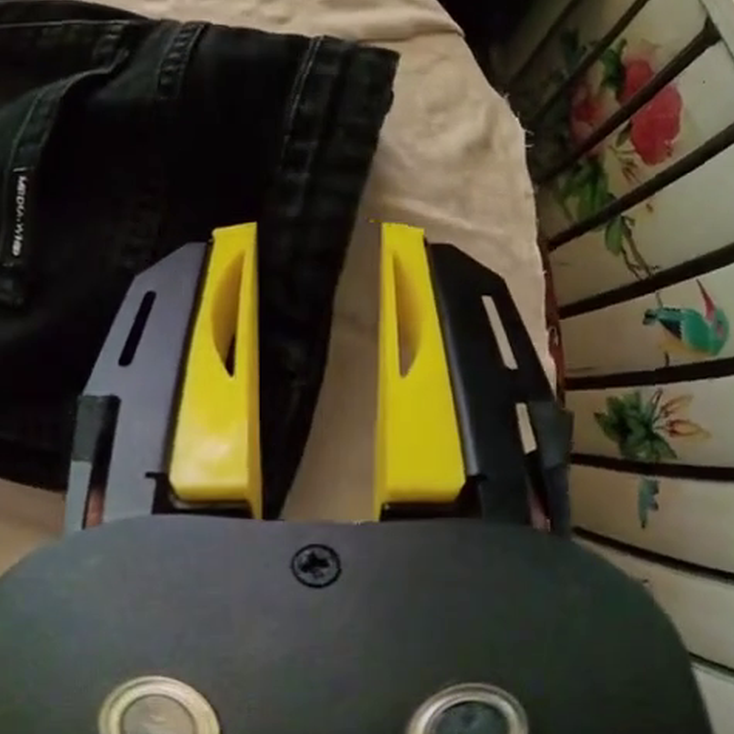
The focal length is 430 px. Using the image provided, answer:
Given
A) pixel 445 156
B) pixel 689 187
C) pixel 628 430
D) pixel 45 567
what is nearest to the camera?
pixel 45 567

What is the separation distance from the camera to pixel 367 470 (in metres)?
0.243

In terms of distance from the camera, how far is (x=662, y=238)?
1.779 ft

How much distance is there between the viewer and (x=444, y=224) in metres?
0.261

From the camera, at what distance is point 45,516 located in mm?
205

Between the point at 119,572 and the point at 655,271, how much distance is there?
70.8 centimetres

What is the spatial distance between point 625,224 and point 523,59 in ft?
1.589

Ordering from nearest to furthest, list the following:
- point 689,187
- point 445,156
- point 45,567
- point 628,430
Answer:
point 45,567, point 445,156, point 689,187, point 628,430

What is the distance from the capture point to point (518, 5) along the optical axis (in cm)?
72.0

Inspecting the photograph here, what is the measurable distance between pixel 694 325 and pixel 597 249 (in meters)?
0.240

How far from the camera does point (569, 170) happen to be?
71.9cm

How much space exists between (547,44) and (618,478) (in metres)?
0.829

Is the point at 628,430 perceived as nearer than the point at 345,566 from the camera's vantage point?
No

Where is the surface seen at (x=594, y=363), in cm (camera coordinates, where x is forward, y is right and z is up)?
(72.1, 39.6, -1.4)

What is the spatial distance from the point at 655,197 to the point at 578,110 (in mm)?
254

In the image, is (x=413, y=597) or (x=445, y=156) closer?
(x=413, y=597)

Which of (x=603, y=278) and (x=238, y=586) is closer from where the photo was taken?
(x=238, y=586)

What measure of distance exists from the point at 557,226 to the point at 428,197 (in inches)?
25.30

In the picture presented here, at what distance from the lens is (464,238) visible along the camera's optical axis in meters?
0.264

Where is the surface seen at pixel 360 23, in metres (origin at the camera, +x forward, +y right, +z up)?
(0.255, 0.002, 0.252)

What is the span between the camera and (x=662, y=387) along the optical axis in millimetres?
570

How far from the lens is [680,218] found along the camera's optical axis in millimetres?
501

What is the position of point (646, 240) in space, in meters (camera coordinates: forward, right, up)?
(0.572, 0.432, 0.161)
